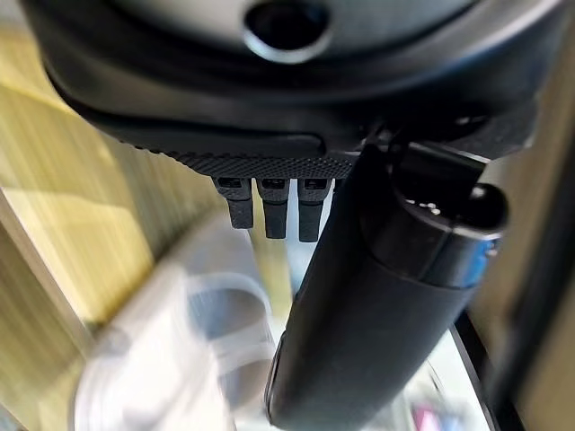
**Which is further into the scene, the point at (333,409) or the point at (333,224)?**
The point at (333,409).

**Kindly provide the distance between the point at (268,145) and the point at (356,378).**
7 cm.

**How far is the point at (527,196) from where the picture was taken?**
29 cm.

